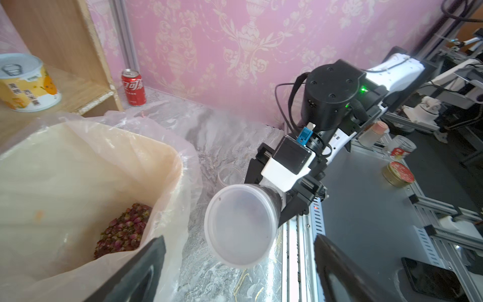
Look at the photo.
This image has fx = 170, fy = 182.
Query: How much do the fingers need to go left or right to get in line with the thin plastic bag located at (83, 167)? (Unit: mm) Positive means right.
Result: -266
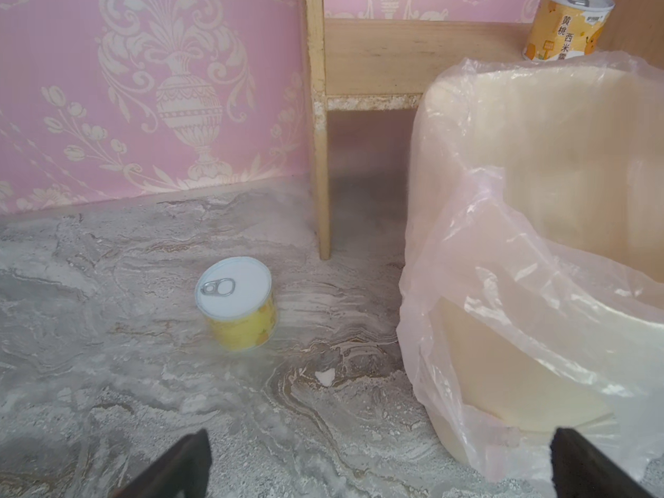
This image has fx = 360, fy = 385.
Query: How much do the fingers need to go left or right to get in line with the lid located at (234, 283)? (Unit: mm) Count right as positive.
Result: -151
